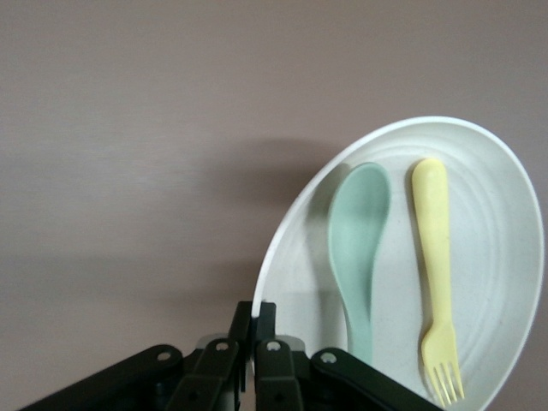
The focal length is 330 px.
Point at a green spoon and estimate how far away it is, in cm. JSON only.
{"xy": [360, 205], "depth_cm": 17.0}
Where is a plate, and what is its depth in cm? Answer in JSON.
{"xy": [497, 239], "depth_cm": 21.4}
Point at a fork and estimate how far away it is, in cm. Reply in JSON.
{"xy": [429, 179], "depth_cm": 18.8}
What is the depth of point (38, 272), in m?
0.253
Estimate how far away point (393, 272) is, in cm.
20.3
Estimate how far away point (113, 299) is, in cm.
26.1
